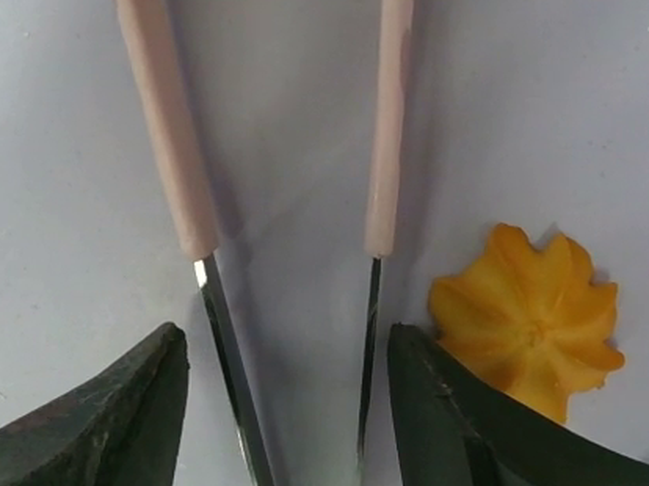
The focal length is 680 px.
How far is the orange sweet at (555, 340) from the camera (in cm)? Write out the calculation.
True size ≈ 3.9 cm
Edge pixels: (475, 260), (599, 384)
Apparent size = √((599 − 475)² + (384 − 260)²) = 175 px
Depth = focal length × true size ÷ apparent size = 680 × 3.9 ÷ 175 = 15.2 cm
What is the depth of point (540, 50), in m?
0.14
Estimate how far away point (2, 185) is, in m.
0.16
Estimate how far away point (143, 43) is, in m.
0.14
